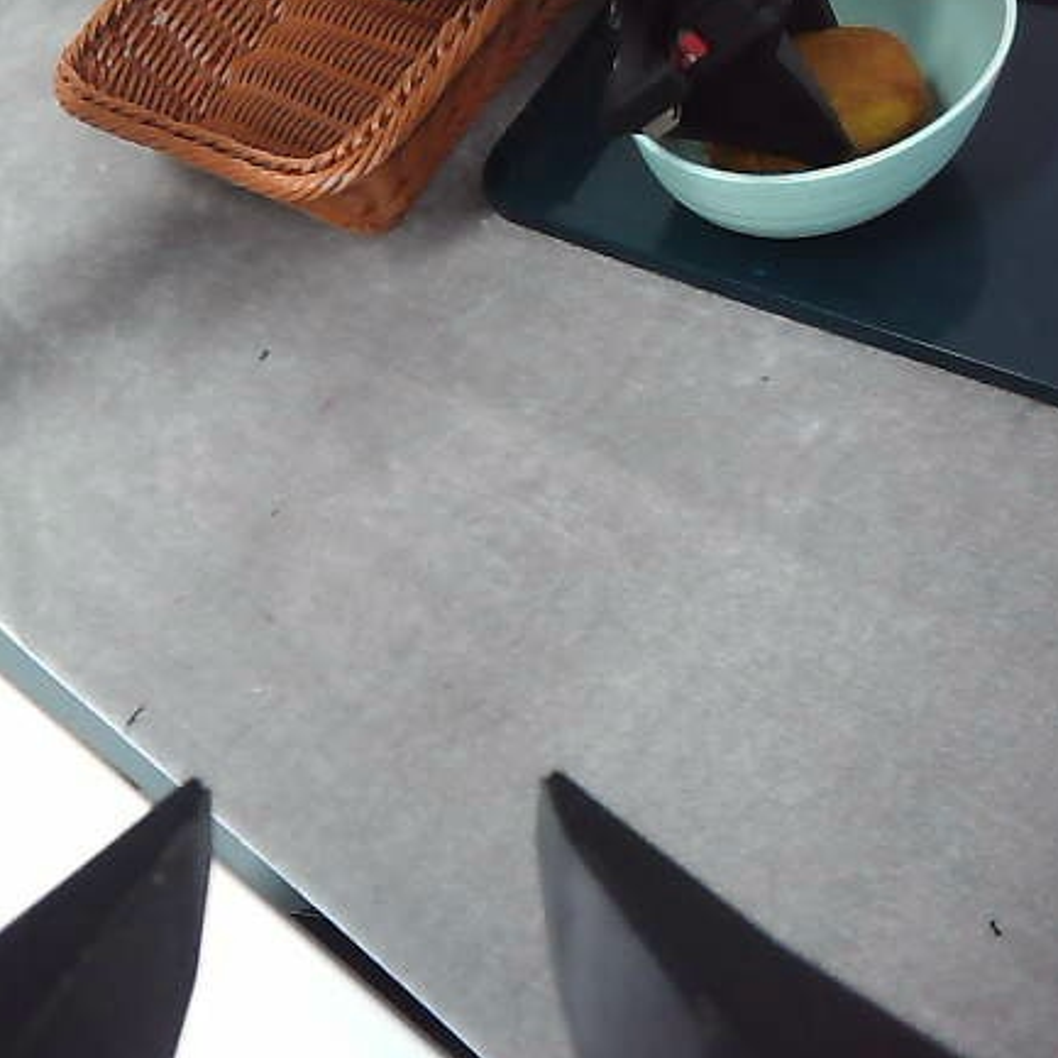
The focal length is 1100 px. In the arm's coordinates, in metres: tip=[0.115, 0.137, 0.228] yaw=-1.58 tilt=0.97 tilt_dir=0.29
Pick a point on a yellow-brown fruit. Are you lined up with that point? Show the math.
Yellow-brown fruit: at (863, 76)
Going straight down, the gripper lands at: (682, 1045)
Offset right in the image ≈ 0.101 m
Offset up in the image ≈ 0.269 m
Image right, in the arm's axes = (cos(yaw), sin(yaw)) = (cos(-1.58), sin(-1.58)) = (-0.009, -1.000)
Image up, in the arm's axes = (-sin(yaw), cos(yaw)) = (1.000, -0.009)
Move = offset right * image right + offset up * image up = 0.101 * (-0.009, -1.000) + 0.269 * (1.000, -0.009) = (0.268, -0.103) m
New position = tip + move = (0.115, 0.137) + (0.268, -0.103) = (0.383, 0.034) m
Length of the move = sqrt(0.268^2 + (-0.103)^2) = 0.287 m
Lined up (within 0.02 m)? 0.287 >= 0.02, so no
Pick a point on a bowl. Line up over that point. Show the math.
Bowl: at (839, 186)
Going straight down, the gripper lands at: (682, 1045)
Offset right in the image ≈ 0.085 m
Offset up in the image ≈ 0.225 m
Image right, in the arm's axes = (cos(yaw), sin(yaw)) = (cos(-1.58), sin(-1.58)) = (-0.009, -1.000)
Image up, in the arm's axes = (-sin(yaw), cos(yaw)) = (1.000, -0.009)
Move = offset right * image right + offset up * image up = 0.085 * (-0.009, -1.000) + 0.225 * (1.000, -0.009) = (0.224, -0.087) m
New position = tip + move = (0.115, 0.137) + (0.224, -0.087) = (0.339, 0.050) m
Length of the move = sqrt(0.224^2 + (-0.087)^2) = 0.240 m
Already lined up (within 0.02 m)? 0.240 >= 0.02, so no
